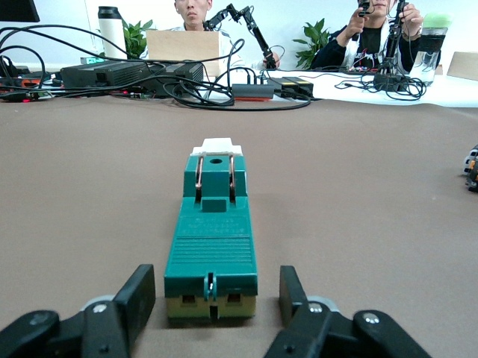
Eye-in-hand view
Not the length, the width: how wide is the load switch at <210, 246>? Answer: around 4.2 cm
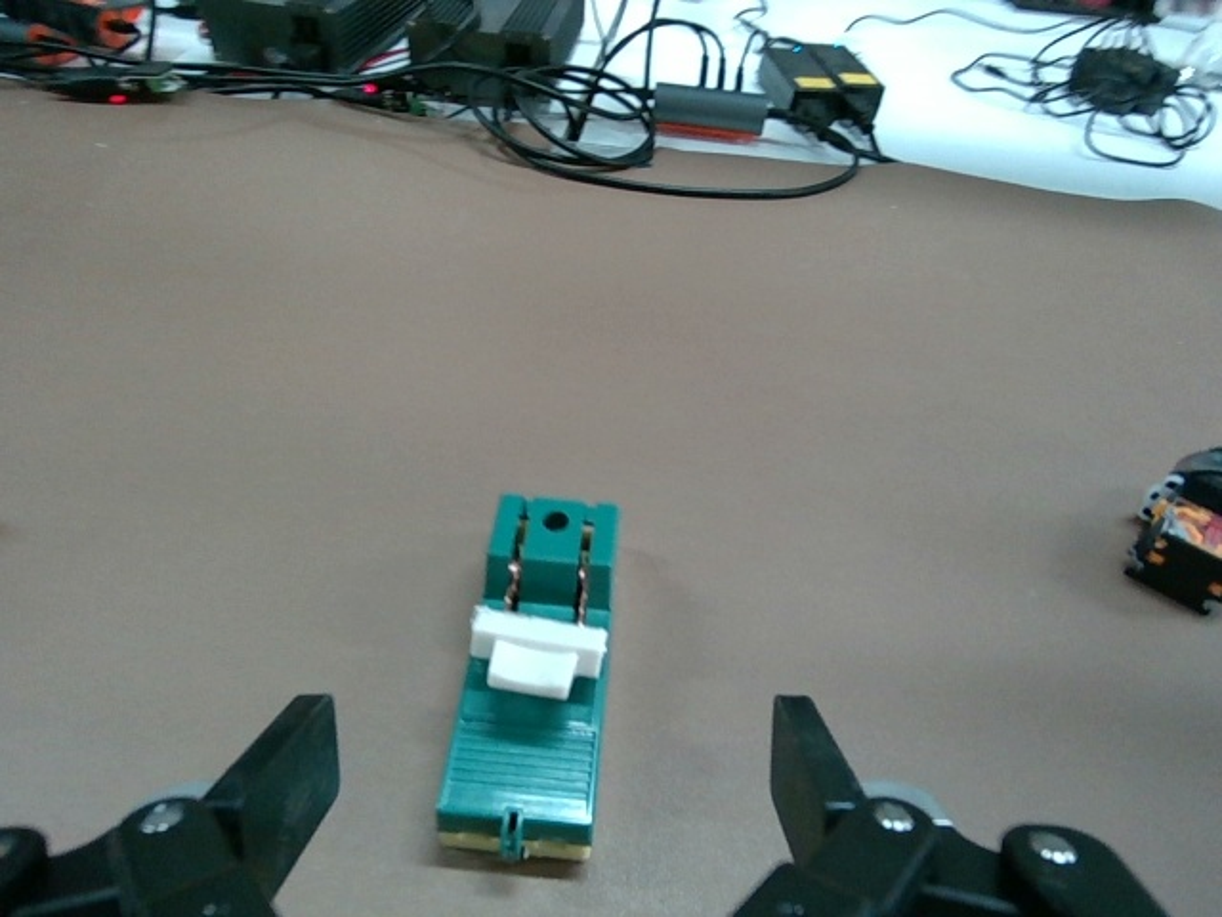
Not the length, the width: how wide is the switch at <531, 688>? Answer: around 4.2 cm
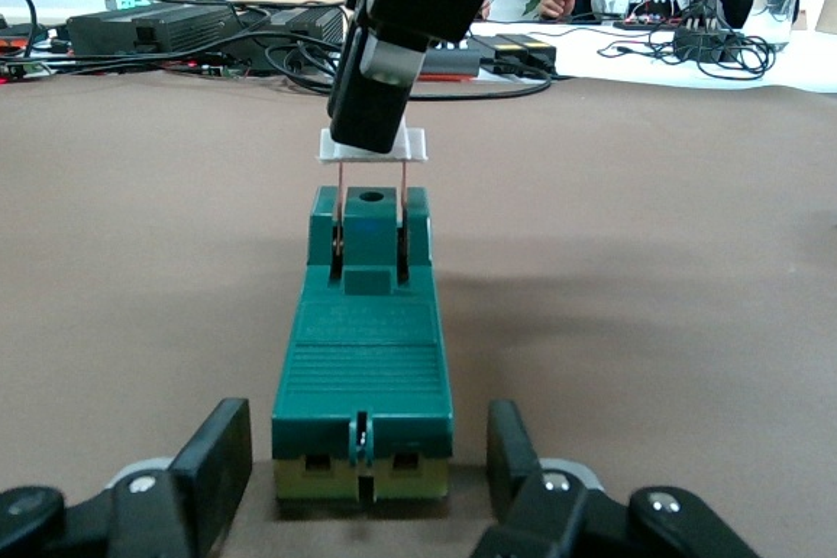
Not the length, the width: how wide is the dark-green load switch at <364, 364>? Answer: around 4.3 cm
